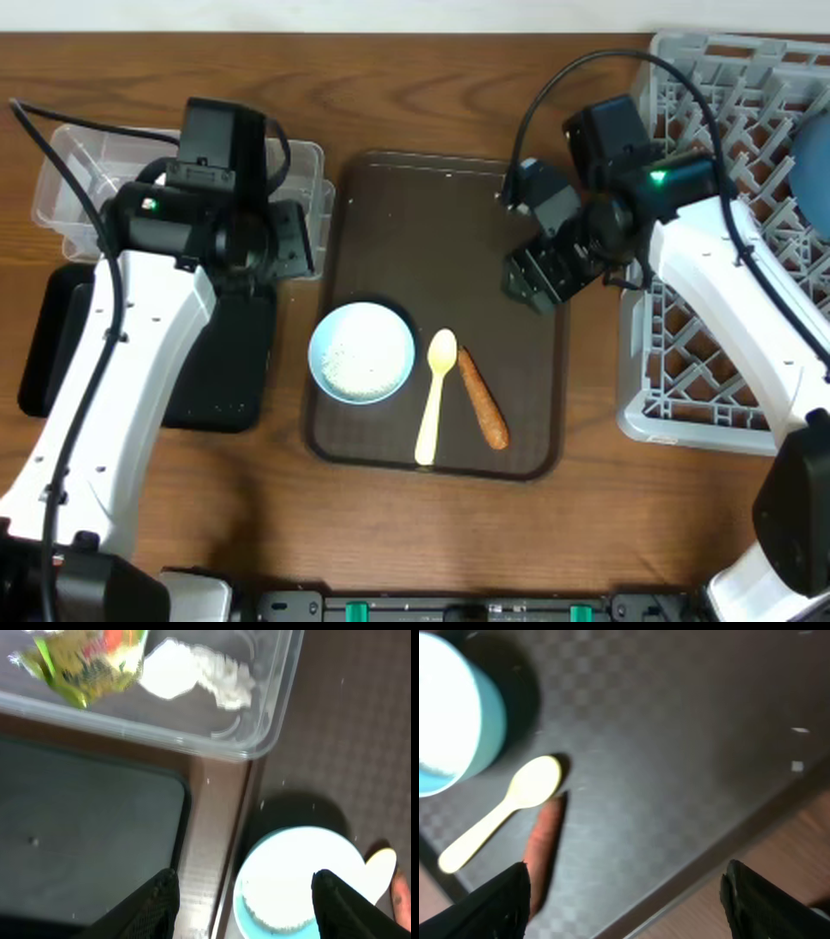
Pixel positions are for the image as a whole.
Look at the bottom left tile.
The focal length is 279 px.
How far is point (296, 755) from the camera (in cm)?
27.6
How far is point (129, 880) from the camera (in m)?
0.265
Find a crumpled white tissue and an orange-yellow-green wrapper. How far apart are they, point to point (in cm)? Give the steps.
Crumpled white tissue: pixel (193, 673), depth ≈ 23.0 cm
Orange-yellow-green wrapper: pixel (84, 661), depth ≈ 19.6 cm
Offset across the image ≈ 7.2 cm
Depth offset = 23.0 − 19.6 = 3.4 cm
Distance = √(offset across the image² + depth offset²) = √(7.2² + 3.4²) = 8.0 cm
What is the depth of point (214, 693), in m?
0.235
